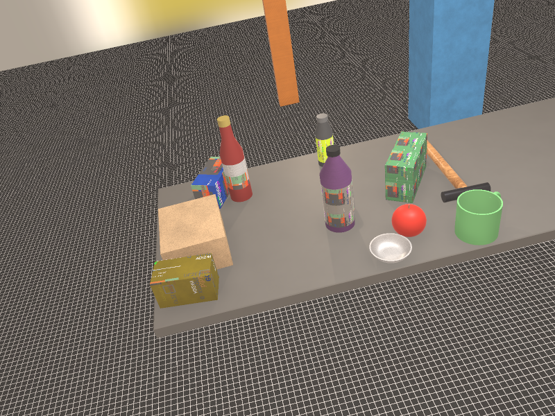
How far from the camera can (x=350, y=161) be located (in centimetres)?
134.8

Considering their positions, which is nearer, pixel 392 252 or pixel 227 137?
pixel 392 252

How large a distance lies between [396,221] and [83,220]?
6.455 ft

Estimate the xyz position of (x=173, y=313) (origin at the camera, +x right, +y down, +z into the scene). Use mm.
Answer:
(-215, 217, 988)

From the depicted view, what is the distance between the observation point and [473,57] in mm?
2406

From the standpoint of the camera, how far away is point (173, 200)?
1.327 meters

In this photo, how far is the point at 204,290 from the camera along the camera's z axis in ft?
3.210

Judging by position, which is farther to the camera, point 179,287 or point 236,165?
point 236,165

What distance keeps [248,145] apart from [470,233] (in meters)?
2.048

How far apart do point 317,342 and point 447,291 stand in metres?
0.525

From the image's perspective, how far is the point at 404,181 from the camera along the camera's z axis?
1.127 metres

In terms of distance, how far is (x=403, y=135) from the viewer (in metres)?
1.219

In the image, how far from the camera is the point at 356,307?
1.775 m

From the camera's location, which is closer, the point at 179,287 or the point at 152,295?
the point at 179,287

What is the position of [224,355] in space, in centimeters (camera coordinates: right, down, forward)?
(-18.8, 52.1, 169.3)

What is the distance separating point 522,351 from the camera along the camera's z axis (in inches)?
60.13

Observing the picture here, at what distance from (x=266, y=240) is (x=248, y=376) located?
0.690 meters
